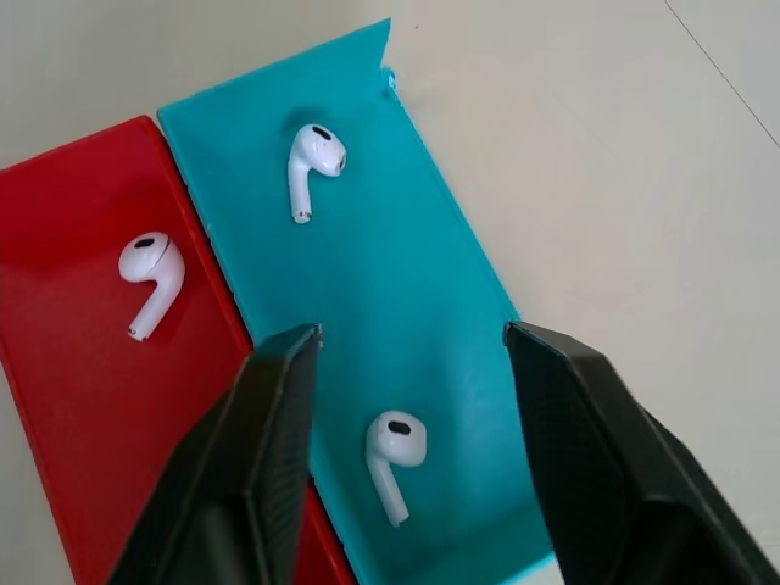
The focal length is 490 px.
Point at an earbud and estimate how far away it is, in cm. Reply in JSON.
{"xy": [395, 456], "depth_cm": 14.8}
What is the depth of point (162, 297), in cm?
15.7
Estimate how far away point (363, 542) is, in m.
0.144
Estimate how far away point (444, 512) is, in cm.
15.3
